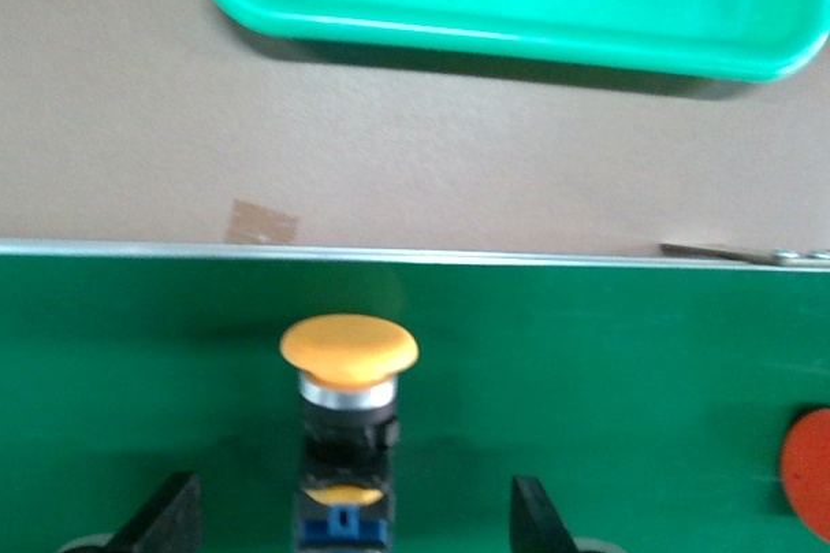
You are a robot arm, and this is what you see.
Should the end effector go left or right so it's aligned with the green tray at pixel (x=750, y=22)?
right
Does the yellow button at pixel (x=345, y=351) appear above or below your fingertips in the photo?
above
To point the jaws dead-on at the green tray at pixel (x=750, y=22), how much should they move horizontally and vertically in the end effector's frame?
17 centimetres to the right, 17 centimetres up
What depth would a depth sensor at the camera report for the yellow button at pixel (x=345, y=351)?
15 centimetres
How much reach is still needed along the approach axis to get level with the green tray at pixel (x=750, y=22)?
9 centimetres
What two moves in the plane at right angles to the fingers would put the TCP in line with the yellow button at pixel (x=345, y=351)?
0 centimetres to the left, 5 centimetres up
